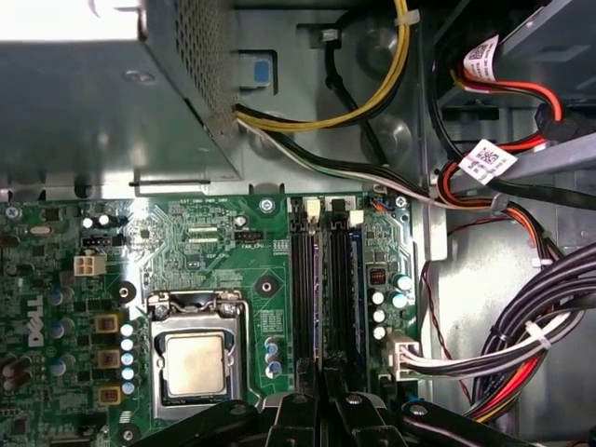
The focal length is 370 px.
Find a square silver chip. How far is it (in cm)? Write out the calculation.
Position in the image: (194, 363)
Edges: (193, 333), (195, 394)
Apparent span = sqrt((195 - 193)^2 + (394 - 333)^2) = 61 px
True span ≈ 3.2 cm
Depth = focal length * true span / apparent span = 370 * 3.2 / 61 = 19.4 cm
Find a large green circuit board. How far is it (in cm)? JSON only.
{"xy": [214, 242], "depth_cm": 19.7}
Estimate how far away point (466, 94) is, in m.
0.189
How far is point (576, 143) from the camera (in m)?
0.104
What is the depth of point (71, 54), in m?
0.060
